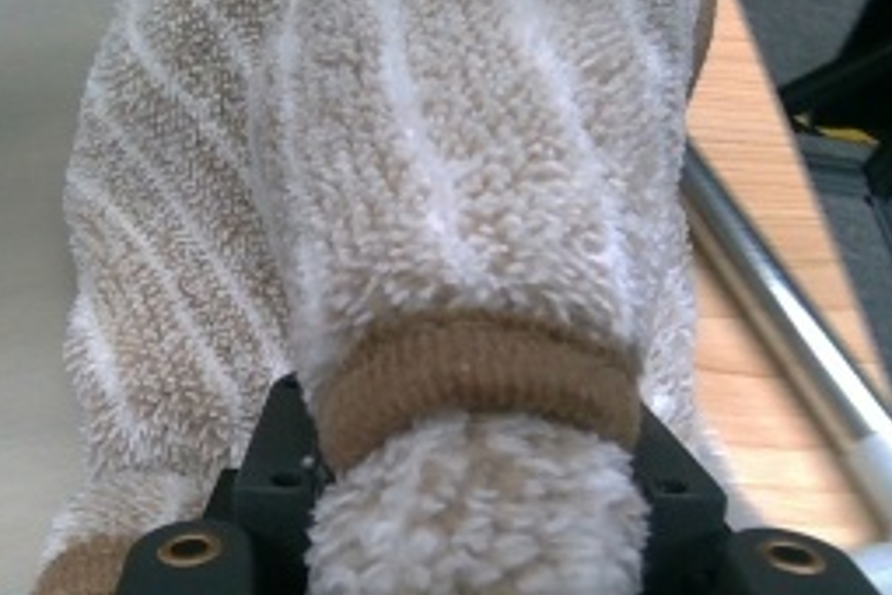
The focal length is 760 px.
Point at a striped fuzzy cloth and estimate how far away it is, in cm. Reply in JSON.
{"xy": [372, 187], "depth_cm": 8.4}
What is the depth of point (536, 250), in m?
0.077
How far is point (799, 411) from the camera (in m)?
0.135
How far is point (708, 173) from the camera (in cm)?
16.7
